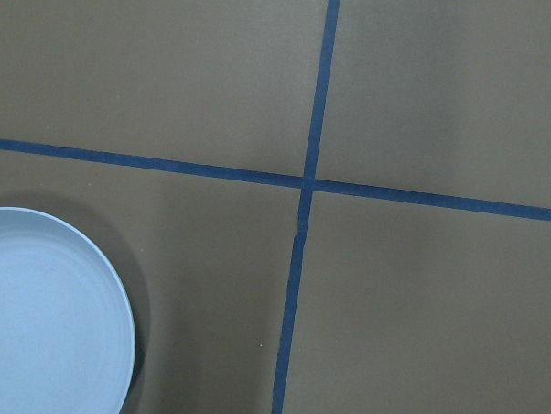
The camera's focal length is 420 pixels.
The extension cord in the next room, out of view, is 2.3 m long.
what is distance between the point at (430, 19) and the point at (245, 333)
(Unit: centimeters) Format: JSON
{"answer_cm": 31.6}
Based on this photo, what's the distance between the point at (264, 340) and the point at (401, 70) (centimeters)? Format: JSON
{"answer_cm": 26.1}
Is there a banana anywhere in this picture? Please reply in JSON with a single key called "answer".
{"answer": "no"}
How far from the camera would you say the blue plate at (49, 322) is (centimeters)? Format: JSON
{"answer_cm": 37.7}
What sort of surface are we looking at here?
It's a flat, brownish-grey surface divided up by crossing dark blue lines.
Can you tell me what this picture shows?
A pale, round, plate-like object sits partly in view at the lower left of a brownish-grey surface marked with crossing dark blue lines.
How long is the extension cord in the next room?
The extension cord is 2.3 m long.
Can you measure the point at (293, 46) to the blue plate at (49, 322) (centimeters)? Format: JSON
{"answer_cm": 32.7}
